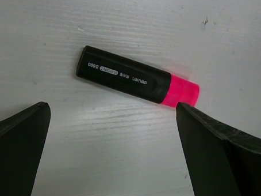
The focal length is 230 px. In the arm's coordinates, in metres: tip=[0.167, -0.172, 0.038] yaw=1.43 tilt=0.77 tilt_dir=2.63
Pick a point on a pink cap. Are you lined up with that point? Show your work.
Pink cap: at (181, 92)
Spot straight below the gripper: (100, 95)
Error right in the image ≈ 0.065 m
Error up in the image ≈ 0.001 m
Image right, in the arm's axes = (cos(yaw), sin(yaw)) = (cos(1.43), sin(1.43)) = (0.140, 0.990)
Image up, in the arm's axes = (-sin(yaw), cos(yaw)) = (-0.990, 0.140)
Move = error right × image right + error up × image up = 0.065 × (0.140, 0.990) + 0.001 × (-0.990, 0.140) = (0.008, 0.064) m
Target = tip + move = (0.167, -0.172) + (0.008, 0.064) = (0.175, -0.108) m
Distance to move = √(0.008² + 0.064²) = 0.064 m
Lined up (within 0.02 m)? 0.064 ≥ 0.02, so no
